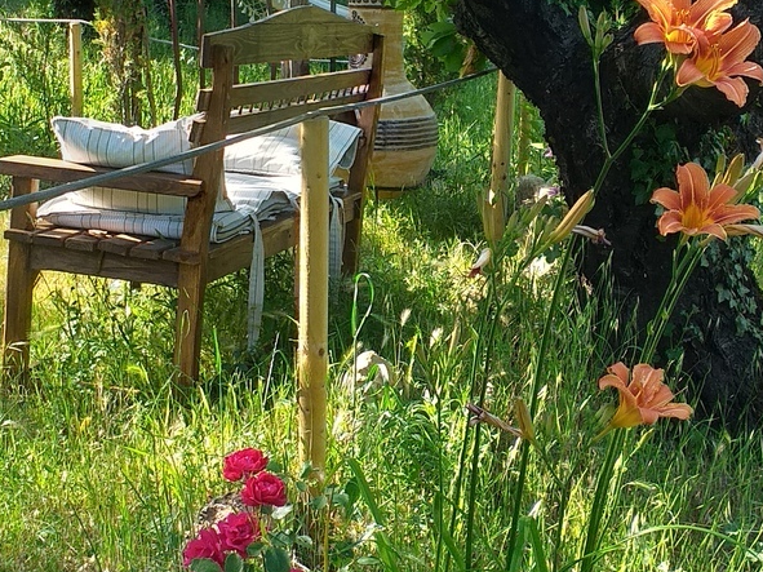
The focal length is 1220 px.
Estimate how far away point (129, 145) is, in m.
3.377
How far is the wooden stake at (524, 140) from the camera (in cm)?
524.4
